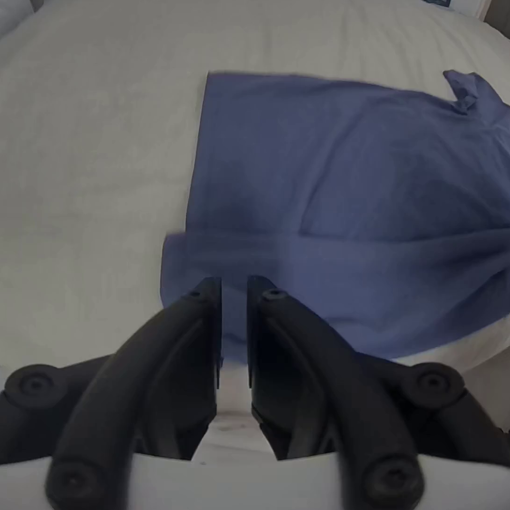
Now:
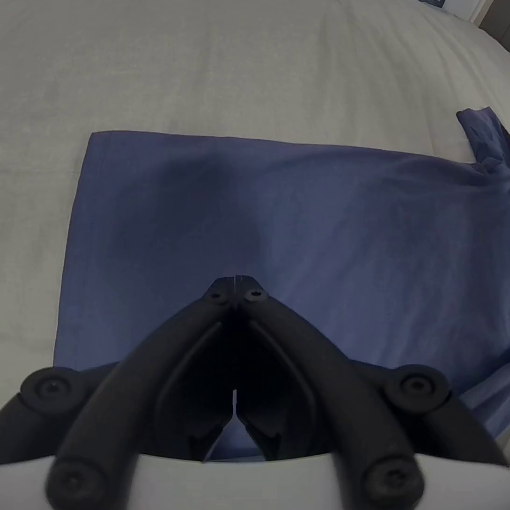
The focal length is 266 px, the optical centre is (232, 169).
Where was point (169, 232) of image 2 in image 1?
[264, 113]
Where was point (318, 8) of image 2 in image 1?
[339, 10]
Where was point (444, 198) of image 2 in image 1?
[431, 115]
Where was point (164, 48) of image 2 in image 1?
[240, 33]
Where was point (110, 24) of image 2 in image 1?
[196, 19]
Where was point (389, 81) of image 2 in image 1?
[390, 53]
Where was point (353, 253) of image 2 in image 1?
[370, 130]
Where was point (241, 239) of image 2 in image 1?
[305, 117]
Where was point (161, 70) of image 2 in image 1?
[242, 45]
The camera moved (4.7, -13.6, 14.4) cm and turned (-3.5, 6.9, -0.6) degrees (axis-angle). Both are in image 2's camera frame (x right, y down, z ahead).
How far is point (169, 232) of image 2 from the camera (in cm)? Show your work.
Match in image 1: (264, 113)
Lens distortion: small
Without the rotation = (264, 113) rotated by (3.5, -6.9, 0.6) degrees = (233, 96)
Shift in y = 96 - 232 = -136 px
Pixels from centre = 96 - 169 = -73 px
Depth = (focal length * move down - pixels from centre * move ahead) / shift = (266 * (-13.6) - (-73) * 14.4) / (-136) = (-3617.6 - (-1051.2)) / (-136) = -2566.4 / (-136) = 18.9 cm
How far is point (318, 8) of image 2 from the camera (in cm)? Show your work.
Match in image 1: (339, 10)
Lens distortion: too large to triangulate
Estimated depth: about 42.3 cm
